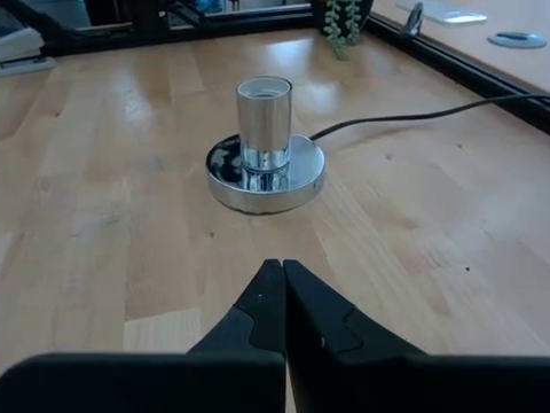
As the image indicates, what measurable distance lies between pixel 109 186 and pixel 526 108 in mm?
412

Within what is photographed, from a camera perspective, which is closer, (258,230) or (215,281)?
(215,281)

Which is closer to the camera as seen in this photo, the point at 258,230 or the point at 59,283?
the point at 59,283

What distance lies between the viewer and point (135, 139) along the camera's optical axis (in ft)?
1.22

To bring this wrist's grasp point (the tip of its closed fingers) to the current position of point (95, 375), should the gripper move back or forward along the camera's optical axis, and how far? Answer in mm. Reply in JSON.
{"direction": "back", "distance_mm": 75}

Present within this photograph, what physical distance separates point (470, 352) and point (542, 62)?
479 mm

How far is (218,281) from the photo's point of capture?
23.1cm

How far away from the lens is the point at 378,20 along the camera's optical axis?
64.8 cm

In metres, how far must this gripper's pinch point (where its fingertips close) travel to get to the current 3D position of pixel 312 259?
0.14

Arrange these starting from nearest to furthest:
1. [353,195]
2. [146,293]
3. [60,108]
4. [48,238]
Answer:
[146,293], [48,238], [353,195], [60,108]

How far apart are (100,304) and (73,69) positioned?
47.6 cm

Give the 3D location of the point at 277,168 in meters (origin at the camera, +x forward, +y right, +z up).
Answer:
(0.296, 0.001, 0.030)

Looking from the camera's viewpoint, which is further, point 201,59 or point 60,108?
point 201,59

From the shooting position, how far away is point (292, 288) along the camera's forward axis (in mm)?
86

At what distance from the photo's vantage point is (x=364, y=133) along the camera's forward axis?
1.259ft

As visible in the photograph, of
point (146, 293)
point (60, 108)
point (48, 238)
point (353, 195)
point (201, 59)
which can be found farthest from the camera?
point (201, 59)

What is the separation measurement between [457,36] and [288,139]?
48.5 centimetres

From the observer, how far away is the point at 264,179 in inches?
11.33

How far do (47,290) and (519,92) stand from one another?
468mm

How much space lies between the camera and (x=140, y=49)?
24.76 inches

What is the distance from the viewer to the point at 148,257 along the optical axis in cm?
24.5

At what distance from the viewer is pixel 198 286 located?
22.8 cm

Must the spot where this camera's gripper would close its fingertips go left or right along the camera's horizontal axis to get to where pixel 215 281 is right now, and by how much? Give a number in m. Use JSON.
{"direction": "left", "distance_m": 0.038}

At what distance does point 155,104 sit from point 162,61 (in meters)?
0.17

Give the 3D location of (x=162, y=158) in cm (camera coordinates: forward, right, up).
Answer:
(34.2, -10.6, 4.4)

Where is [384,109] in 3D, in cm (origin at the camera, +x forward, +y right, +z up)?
(42.5, 12.0, 10.7)

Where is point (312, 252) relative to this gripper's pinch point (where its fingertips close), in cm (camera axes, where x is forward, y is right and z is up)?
(14.6, 2.4, -1.2)
